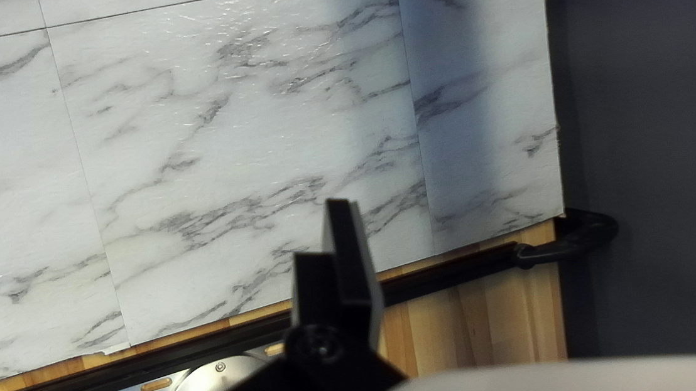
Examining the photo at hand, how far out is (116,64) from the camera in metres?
0.522

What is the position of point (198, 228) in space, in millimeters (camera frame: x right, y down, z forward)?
(-132, 29, 569)

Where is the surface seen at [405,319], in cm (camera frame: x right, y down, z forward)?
(5.6, 12.4, 67.2)

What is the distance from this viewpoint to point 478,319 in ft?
2.329

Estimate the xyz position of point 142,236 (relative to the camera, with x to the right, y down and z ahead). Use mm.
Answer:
(-176, 36, 550)

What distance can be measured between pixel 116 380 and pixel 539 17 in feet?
1.710

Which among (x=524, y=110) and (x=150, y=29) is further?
(x=524, y=110)

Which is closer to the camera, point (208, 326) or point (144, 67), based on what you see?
point (144, 67)

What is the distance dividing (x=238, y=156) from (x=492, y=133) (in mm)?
257

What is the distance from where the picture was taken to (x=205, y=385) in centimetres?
57.1

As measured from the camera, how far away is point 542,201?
2.332 ft

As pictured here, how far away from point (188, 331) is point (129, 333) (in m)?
0.052

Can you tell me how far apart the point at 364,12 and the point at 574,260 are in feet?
1.168

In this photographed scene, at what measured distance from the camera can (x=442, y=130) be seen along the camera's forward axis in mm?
651

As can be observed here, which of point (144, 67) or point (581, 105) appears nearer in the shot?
point (144, 67)

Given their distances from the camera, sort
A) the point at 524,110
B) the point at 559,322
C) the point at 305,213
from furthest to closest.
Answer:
1. the point at 559,322
2. the point at 524,110
3. the point at 305,213

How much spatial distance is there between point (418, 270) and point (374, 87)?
0.604 feet

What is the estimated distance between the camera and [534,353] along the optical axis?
74.7cm

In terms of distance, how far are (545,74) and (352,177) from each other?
22.6cm

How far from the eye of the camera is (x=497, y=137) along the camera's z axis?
2.221 feet

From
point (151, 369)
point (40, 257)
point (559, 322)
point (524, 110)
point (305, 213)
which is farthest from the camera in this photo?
point (559, 322)

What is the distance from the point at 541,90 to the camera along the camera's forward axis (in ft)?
2.261

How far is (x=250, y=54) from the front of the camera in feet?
1.857
